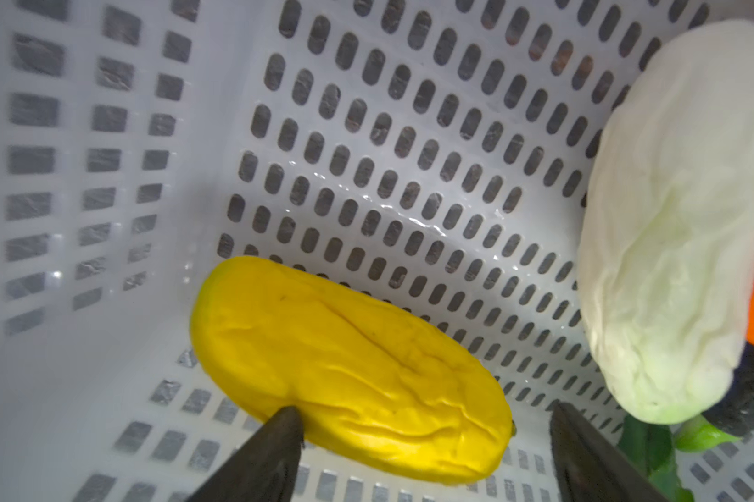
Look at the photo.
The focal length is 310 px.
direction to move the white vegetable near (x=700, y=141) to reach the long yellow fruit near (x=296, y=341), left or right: left
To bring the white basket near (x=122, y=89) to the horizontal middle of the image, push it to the right.
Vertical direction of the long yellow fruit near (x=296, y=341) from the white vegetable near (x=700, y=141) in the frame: down
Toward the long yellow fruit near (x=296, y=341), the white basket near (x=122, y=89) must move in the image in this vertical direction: down.
